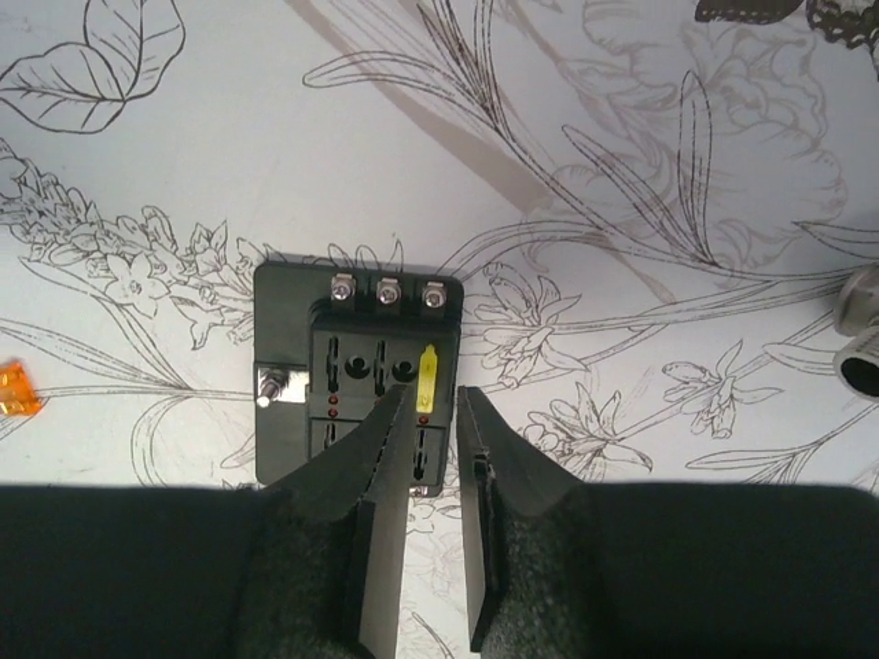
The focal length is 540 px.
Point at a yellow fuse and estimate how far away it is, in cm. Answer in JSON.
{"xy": [429, 357], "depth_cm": 17.1}
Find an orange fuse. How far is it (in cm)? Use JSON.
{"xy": [19, 401], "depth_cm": 19.4}
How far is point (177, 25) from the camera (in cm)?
16.0
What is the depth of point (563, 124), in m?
0.17
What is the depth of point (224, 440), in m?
0.20
